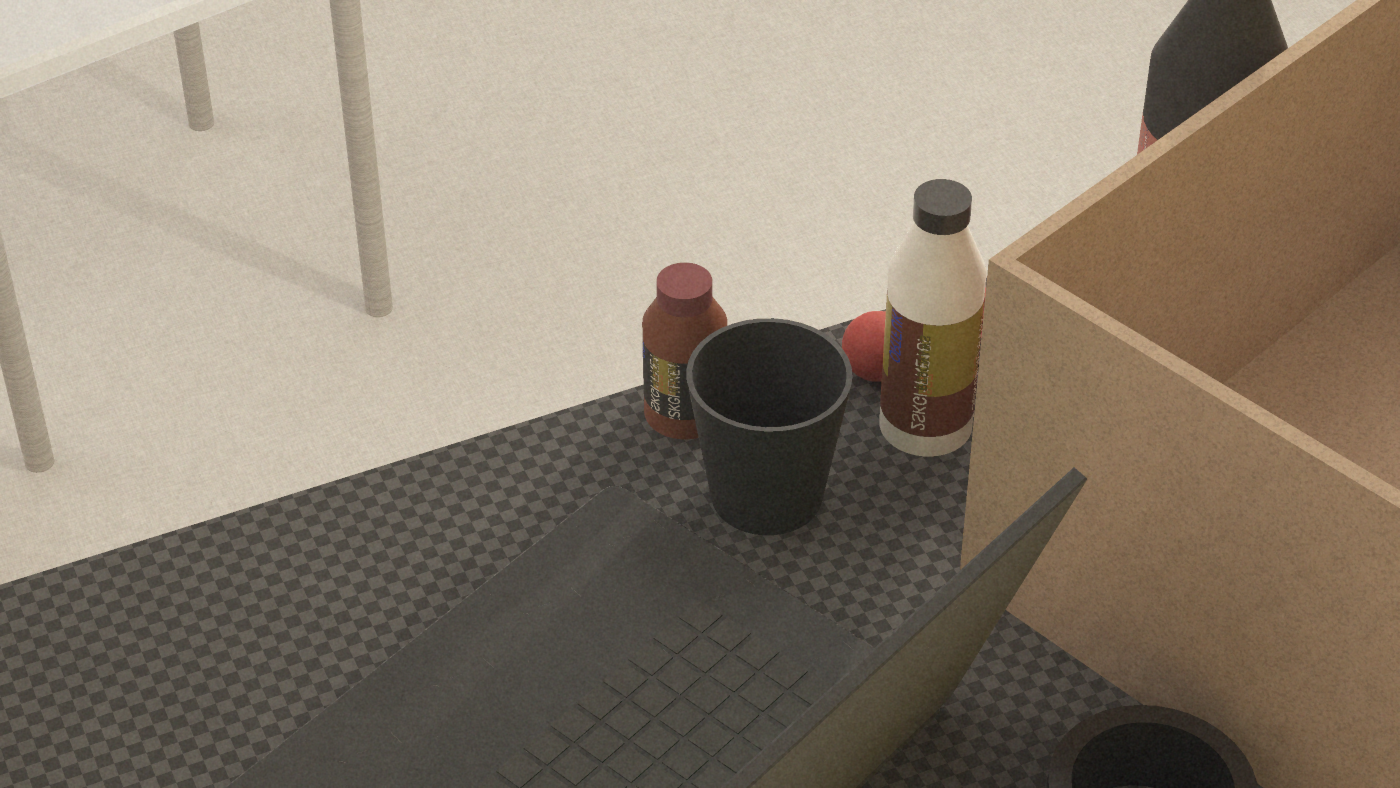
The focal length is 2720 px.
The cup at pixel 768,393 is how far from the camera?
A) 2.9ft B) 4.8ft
B)

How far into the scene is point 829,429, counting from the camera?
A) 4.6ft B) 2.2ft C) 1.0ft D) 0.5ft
A)

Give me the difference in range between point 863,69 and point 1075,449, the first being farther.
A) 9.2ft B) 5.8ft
B)

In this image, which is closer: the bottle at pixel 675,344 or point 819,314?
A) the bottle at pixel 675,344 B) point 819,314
A)

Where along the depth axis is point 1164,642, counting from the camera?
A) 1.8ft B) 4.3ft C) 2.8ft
B)

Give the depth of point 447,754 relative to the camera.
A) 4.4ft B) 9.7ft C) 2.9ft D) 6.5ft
A)

